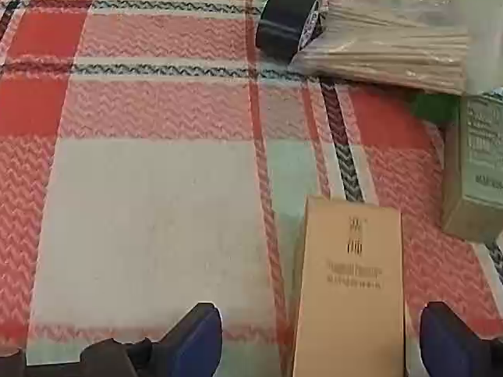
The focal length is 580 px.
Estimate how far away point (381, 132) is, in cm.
24.3
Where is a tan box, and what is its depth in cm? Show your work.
Location: (348, 277)
Opposite edges: (296, 326), (404, 332)
Span in the image = √((404 − 296)² + (332 − 326)²) = 108 px
True span ≈ 3.0 cm
Distance from the camera = focal length × true span / span in the image = 580 × 3.0 / 108 = 16.1 cm
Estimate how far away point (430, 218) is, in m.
0.217
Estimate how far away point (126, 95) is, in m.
0.229
